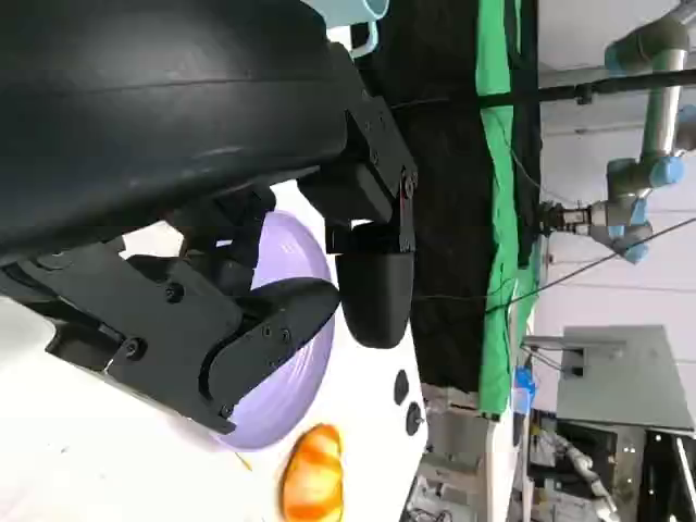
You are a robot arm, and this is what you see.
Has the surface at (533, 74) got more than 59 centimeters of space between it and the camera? Yes
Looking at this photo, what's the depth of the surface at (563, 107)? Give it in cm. 185.4
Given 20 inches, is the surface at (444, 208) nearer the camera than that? No
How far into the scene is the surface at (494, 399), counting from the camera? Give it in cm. 107.6
